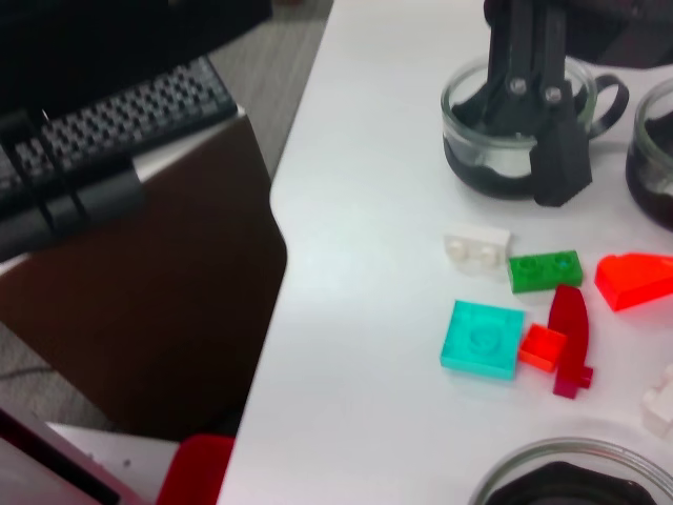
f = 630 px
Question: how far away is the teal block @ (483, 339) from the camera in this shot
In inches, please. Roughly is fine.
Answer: 11 inches

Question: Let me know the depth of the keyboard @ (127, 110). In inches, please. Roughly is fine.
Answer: 29 inches

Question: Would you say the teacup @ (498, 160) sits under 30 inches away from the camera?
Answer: yes

